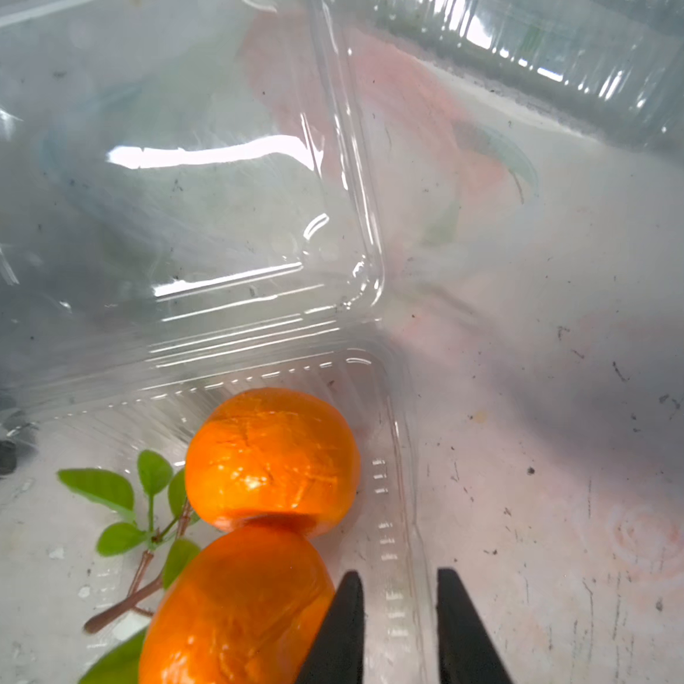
end effector aim correction toward the container located at (x=102, y=166): left: 6.5 inches, then up: 3.2 inches
the container located at (x=102, y=166) z-depth: 8.8 inches
